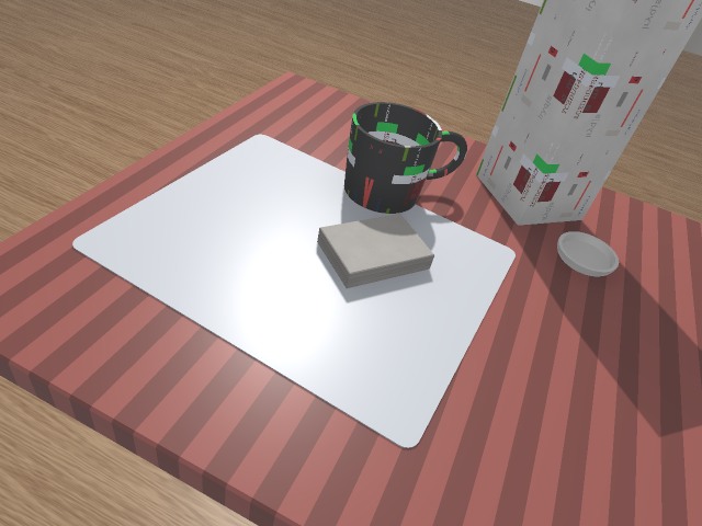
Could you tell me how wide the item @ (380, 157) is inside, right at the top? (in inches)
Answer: 3.1
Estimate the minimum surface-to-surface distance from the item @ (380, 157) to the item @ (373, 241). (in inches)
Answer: 0.8
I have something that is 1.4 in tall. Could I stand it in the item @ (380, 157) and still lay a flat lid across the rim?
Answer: yes
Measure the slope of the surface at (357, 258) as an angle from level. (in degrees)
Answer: 0
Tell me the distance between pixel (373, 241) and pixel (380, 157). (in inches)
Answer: 3.1
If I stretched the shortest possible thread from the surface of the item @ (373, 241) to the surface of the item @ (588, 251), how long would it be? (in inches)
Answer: 5.5
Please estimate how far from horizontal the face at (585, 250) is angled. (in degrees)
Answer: 0
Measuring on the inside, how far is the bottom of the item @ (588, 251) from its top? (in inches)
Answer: 0.3
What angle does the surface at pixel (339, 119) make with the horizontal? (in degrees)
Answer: 0
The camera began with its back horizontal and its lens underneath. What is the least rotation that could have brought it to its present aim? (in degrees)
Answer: 48
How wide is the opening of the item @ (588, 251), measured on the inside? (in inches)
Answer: 2.1
